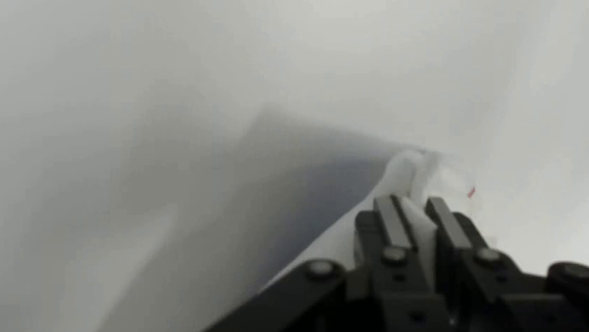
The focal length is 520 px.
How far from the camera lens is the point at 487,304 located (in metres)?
0.11

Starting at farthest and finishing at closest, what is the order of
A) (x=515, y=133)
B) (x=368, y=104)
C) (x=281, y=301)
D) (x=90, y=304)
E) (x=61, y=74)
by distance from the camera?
(x=515, y=133), (x=368, y=104), (x=90, y=304), (x=61, y=74), (x=281, y=301)

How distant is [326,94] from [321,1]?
3.7cm

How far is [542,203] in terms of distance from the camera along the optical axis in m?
0.39

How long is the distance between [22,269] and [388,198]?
0.12 meters

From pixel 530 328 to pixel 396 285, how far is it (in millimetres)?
30

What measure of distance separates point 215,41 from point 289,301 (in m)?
0.10

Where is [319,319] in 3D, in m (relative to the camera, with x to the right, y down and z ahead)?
(0.006, 0.033, 0.111)

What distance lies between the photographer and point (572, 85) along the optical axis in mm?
344

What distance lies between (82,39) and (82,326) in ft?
0.32

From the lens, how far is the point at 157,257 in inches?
7.44

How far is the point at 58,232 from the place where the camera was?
164 mm

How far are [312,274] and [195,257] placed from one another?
0.09 meters

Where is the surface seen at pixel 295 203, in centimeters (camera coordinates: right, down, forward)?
(0.0, 1.6, 22.1)

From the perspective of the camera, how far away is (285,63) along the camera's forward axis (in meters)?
0.19

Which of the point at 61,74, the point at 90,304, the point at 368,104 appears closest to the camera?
the point at 61,74

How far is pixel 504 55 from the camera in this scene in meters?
0.28

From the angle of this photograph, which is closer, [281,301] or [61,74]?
[281,301]

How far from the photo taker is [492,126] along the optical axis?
0.986 feet

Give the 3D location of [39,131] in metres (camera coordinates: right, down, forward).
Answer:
(-0.072, -0.010, 0.151)

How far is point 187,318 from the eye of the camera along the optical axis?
0.679 feet

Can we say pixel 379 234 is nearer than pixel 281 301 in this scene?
No

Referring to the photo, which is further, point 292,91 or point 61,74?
point 292,91
